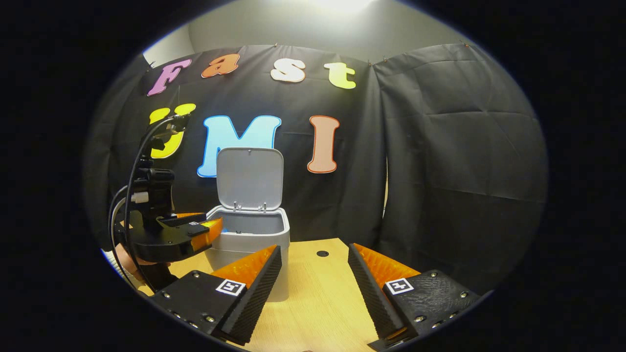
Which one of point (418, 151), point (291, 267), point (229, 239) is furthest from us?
point (418, 151)

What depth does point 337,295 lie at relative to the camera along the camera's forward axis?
0.330 meters

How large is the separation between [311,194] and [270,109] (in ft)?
1.562

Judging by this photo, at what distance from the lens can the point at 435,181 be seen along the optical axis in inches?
19.50

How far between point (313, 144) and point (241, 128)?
32.0 centimetres

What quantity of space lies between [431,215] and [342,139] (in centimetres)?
57.3

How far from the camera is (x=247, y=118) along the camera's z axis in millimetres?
564

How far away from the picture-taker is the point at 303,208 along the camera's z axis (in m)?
0.713

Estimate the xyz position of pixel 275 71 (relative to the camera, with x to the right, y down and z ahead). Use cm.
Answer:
(-20.3, -63.5, 59.3)

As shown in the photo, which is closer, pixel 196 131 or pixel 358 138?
pixel 196 131

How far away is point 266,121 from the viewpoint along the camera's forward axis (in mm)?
582

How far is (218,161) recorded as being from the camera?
0.364 m

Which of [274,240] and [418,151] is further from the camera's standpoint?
[418,151]

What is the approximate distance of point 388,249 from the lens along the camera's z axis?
2.234 ft

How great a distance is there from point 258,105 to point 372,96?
623mm

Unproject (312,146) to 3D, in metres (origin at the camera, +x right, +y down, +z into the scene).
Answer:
(-0.010, -0.169, 0.669)

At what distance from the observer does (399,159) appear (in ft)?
2.145
